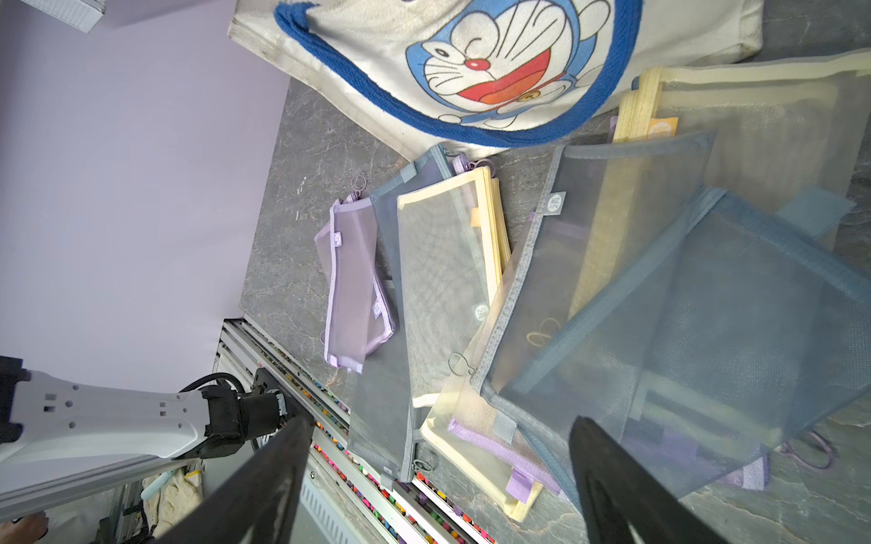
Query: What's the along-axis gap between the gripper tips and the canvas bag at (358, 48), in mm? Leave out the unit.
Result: 163
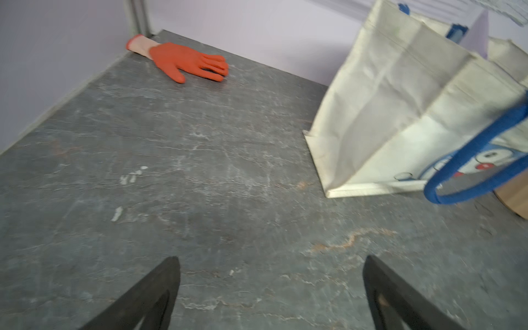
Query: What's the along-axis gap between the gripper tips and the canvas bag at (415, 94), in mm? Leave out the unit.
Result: 161
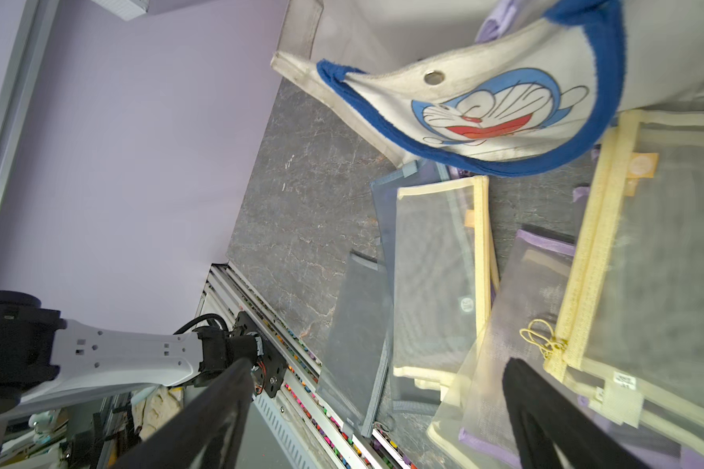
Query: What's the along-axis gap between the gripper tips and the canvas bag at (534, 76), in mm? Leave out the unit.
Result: 129
